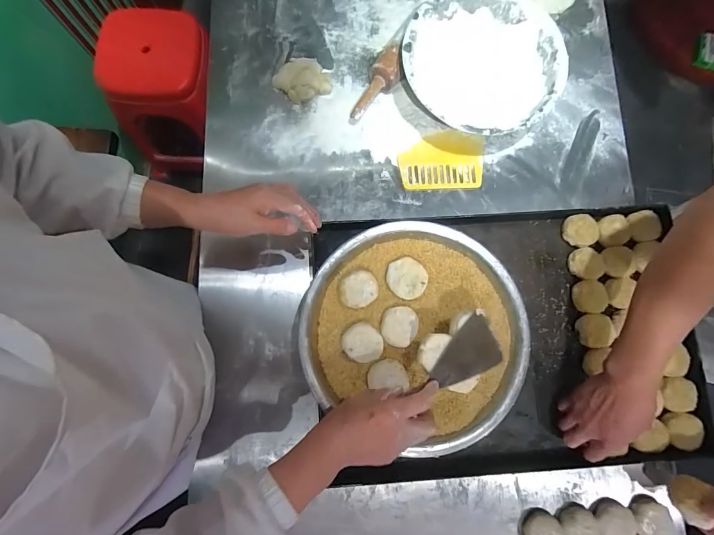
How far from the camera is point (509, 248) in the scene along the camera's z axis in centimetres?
64.6

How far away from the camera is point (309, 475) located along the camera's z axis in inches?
14.73

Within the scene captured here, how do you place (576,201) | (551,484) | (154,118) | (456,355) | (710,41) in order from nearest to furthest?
(456,355) < (551,484) < (576,201) < (154,118) < (710,41)

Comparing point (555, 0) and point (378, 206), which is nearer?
point (378, 206)

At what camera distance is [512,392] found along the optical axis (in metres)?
0.51

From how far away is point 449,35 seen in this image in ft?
2.26

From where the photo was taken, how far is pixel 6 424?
0.646ft

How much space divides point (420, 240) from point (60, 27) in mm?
1167

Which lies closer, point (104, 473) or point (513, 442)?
point (104, 473)

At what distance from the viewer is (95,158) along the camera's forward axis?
41.3 centimetres

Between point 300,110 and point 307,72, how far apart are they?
66 mm

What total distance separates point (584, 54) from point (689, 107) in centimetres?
134.5

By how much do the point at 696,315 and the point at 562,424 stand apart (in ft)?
0.81

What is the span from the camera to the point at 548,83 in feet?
2.12

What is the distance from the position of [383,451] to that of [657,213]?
627mm

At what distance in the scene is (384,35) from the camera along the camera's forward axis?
2.359 ft

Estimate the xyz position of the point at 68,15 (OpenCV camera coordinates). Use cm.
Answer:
(-80.8, -70.7, 100.3)

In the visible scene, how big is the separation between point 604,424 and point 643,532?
225mm

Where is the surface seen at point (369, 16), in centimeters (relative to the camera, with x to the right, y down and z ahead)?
(2.6, -51.2, 73.2)

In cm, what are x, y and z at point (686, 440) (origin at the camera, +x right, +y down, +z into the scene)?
(53.4, 28.1, 58.1)

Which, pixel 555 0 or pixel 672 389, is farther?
pixel 555 0

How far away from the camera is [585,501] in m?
0.58

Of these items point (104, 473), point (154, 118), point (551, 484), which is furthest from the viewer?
point (154, 118)
